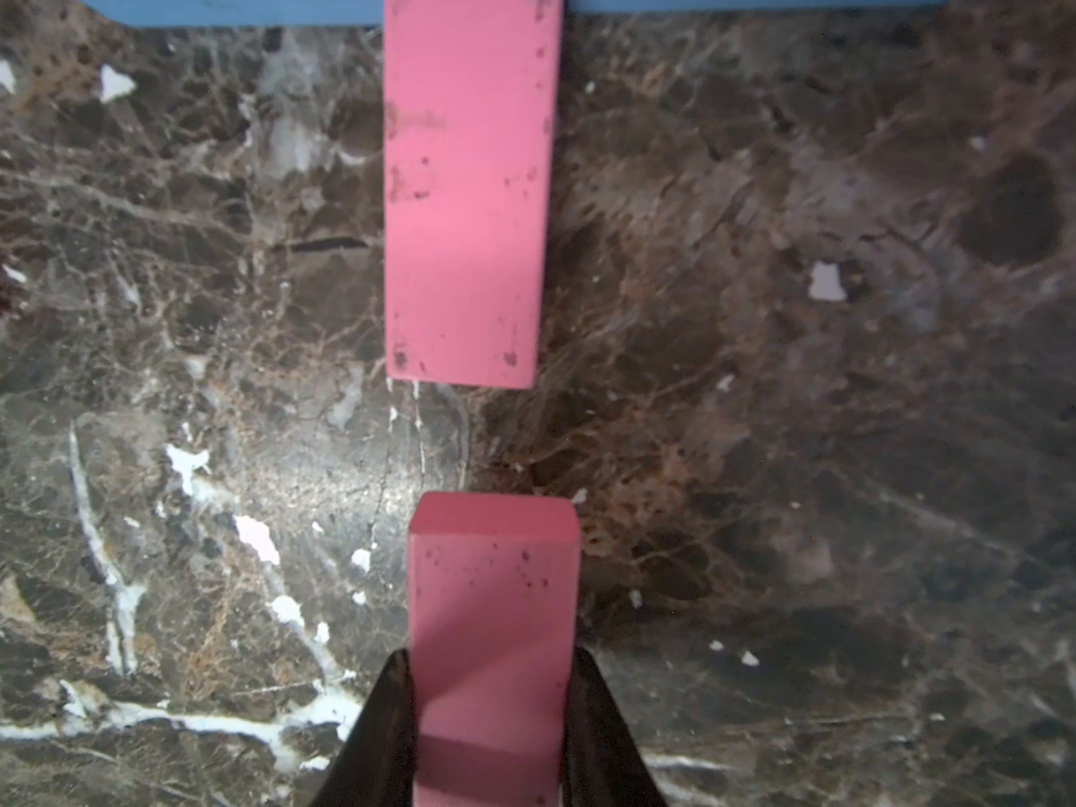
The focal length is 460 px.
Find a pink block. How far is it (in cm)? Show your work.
Pixel: (468, 193)
Opposite edges: (384, 187), (549, 187)
Span in pixels = 549 − 384 = 165 px
True span ≈ 2.8 cm
Depth = focal length × true span / span in pixels = 460 × 2.8 / 165 = 7.8 cm
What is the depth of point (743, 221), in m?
0.086
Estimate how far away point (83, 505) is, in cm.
12.4
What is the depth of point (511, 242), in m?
0.079
